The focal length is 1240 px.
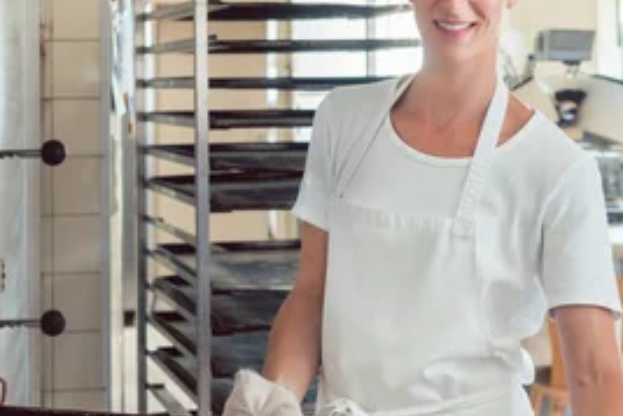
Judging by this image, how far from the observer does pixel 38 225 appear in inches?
152

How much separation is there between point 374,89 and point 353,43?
5.67 ft

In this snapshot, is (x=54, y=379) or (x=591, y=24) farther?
(x=591, y=24)

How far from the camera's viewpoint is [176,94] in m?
6.39

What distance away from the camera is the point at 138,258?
13.6 ft

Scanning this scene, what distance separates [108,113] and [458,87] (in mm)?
2194

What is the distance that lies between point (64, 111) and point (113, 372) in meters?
0.86

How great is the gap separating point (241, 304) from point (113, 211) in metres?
0.65

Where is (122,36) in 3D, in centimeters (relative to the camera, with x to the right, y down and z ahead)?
(-64, -59, 430)

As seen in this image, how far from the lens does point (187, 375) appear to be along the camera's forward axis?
12.2 feet

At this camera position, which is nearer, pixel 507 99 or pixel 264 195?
pixel 507 99

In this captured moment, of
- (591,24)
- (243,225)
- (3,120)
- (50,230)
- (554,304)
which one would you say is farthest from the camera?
(243,225)

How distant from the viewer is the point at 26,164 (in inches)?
142

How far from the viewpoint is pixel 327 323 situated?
196 cm

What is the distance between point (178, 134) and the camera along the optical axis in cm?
618

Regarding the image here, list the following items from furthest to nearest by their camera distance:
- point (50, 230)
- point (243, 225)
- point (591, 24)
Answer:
1. point (243, 225)
2. point (591, 24)
3. point (50, 230)

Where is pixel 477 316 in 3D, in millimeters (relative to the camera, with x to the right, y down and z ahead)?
(250, 164, 1862)

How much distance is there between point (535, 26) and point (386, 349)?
4022 mm

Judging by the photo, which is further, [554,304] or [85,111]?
[85,111]

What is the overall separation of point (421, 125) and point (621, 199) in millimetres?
3081

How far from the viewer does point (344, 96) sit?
2.04m

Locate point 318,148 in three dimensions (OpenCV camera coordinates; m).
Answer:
(0.01, -0.10, 2.02)

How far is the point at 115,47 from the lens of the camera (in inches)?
161
